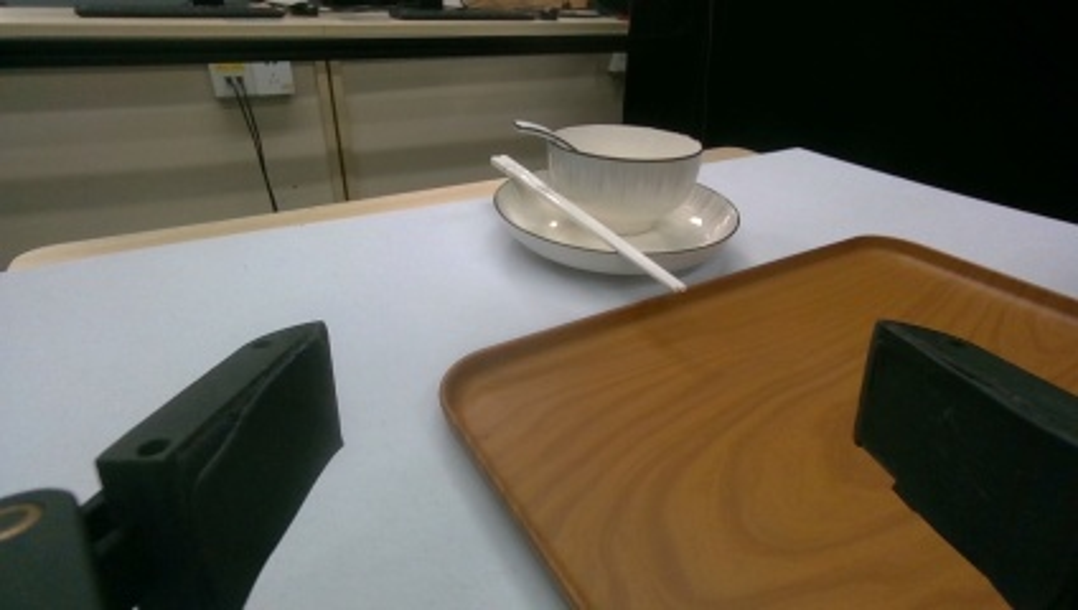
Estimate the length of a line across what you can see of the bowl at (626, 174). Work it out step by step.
Actual size ≈ 10.2 cm
Edge pixels: (550, 179), (695, 179)
Size in pixels = 695 − 550 = 145 px
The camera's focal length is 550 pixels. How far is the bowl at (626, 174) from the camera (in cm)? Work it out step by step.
Depth = focal length × actual size / size in pixels = 550 × 10.2 / 145 = 38.7 cm
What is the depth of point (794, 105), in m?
1.091
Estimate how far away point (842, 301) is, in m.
0.350
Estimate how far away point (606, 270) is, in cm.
35.3
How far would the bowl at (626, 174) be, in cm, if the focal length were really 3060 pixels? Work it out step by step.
Depth = focal length × actual size / size in pixels = 3060 × 10.2 / 145 = 215.3 cm
